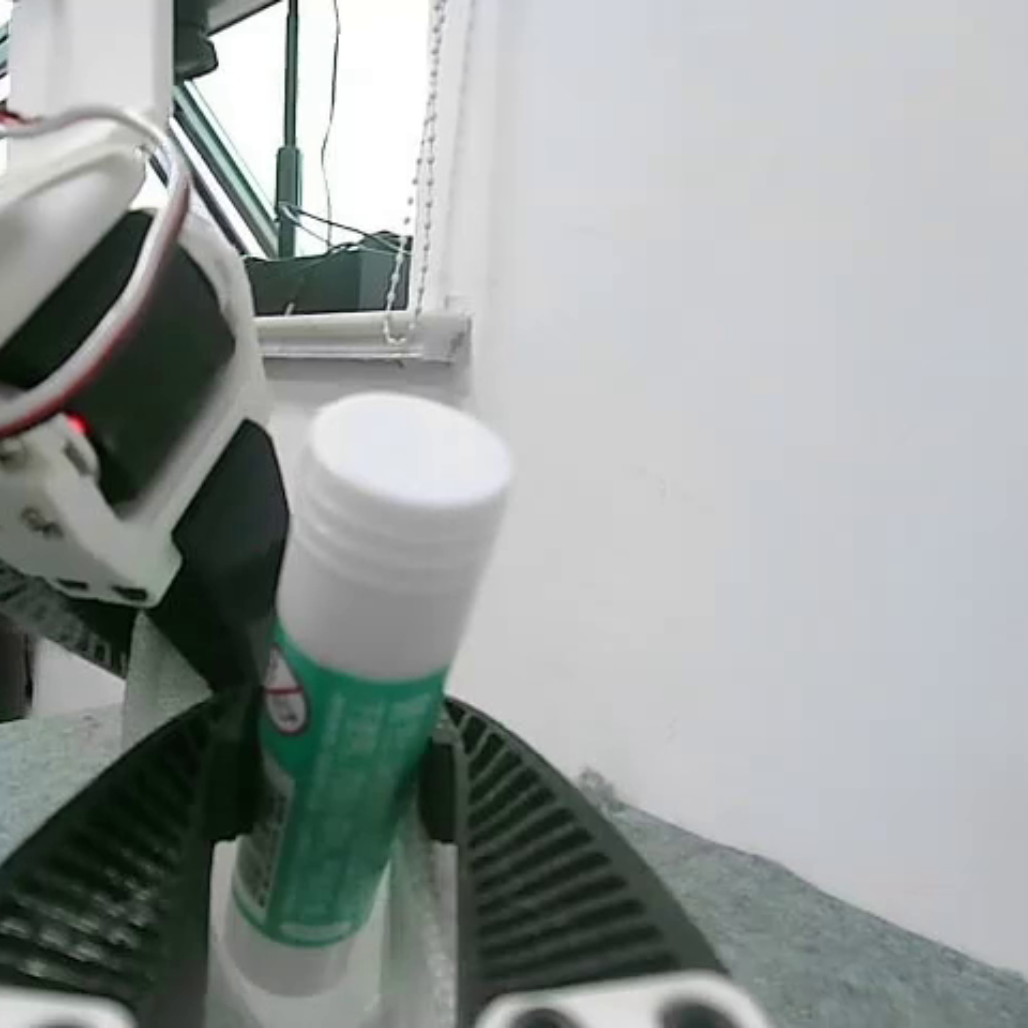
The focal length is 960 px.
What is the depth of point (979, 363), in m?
0.399
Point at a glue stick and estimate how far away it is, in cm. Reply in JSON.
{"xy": [375, 579], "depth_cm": 10.2}
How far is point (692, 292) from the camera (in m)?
0.500
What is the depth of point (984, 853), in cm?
38.9
